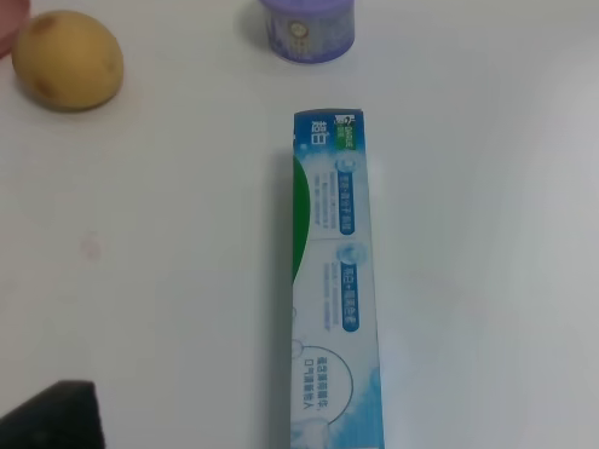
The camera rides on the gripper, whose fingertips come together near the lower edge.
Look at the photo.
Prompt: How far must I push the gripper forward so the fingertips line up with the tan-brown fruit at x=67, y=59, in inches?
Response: Looks like 14.7 inches.

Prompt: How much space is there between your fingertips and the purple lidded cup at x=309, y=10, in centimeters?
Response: Distance is 41.8 centimeters.

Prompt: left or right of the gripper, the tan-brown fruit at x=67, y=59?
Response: Left, that's it.

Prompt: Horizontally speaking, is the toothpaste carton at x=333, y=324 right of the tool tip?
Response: No

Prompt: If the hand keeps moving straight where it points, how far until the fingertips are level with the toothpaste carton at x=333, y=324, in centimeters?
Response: About 20.2 centimeters.

